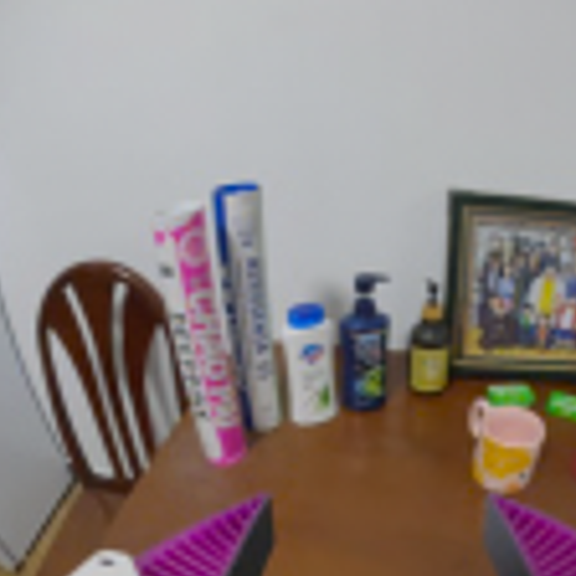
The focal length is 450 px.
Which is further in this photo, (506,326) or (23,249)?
(23,249)

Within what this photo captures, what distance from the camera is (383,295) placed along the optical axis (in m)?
0.913

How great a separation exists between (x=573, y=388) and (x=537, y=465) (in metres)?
0.254

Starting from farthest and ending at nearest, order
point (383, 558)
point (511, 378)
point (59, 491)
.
point (59, 491)
point (511, 378)
point (383, 558)

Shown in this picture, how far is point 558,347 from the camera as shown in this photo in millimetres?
752

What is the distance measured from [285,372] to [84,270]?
19.29 inches

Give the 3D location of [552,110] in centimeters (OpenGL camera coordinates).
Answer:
(46.5, 34.6, -67.9)

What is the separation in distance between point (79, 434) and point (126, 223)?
2.531ft

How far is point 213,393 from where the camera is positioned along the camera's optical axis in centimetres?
62.3

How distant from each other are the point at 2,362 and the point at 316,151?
46.39 inches

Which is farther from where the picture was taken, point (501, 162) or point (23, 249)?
point (23, 249)

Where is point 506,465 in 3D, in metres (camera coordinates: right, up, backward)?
(0.289, -0.240, -0.521)

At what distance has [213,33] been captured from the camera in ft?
2.633

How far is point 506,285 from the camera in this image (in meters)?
0.760

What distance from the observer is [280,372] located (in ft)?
3.018

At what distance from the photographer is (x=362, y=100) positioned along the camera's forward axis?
2.574 ft

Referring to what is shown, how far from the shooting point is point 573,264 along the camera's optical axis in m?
0.713

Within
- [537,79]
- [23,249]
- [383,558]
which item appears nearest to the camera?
[383,558]

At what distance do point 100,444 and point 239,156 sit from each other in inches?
40.21

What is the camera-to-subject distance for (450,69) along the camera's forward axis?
2.347ft

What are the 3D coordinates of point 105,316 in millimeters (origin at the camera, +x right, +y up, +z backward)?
(-407, -52, -933)

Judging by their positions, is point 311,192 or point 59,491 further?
point 59,491

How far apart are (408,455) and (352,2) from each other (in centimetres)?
80.8
